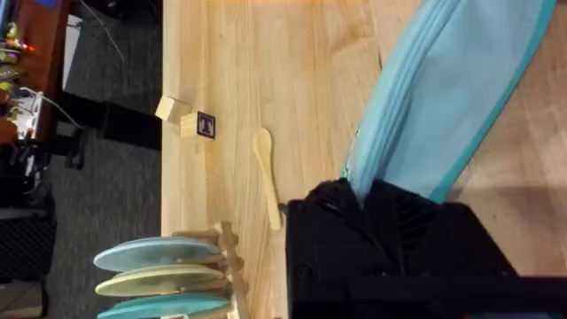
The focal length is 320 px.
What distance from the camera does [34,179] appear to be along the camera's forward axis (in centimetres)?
279.5

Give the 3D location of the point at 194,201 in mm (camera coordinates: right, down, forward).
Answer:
(-108, 48, 402)

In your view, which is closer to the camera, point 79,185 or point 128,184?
point 128,184

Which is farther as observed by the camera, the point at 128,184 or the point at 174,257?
the point at 128,184

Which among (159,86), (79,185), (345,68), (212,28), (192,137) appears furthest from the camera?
(79,185)

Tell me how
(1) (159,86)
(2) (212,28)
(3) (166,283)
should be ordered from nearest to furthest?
1. (3) (166,283)
2. (2) (212,28)
3. (1) (159,86)

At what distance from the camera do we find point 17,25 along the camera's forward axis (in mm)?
1300

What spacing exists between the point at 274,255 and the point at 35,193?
3247 millimetres

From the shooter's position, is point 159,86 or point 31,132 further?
point 159,86

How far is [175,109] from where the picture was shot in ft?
1.362

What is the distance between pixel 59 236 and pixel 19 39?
172.8 centimetres

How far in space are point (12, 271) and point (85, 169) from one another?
2.925 feet

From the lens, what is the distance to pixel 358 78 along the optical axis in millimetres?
303

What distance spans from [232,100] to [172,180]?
0.453 ft

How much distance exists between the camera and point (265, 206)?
340 mm

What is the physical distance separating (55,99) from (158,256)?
3.430ft

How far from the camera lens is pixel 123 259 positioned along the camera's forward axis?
276 mm

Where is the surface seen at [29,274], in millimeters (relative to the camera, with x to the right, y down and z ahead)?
(-1878, 833, 2408)

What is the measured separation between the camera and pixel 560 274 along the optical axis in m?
0.204

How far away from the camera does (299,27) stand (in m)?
0.352

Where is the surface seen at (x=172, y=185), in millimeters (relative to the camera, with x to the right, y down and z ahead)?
(-145, 31, 431)

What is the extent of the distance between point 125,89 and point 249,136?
2.186 meters

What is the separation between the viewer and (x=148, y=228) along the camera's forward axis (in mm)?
1853
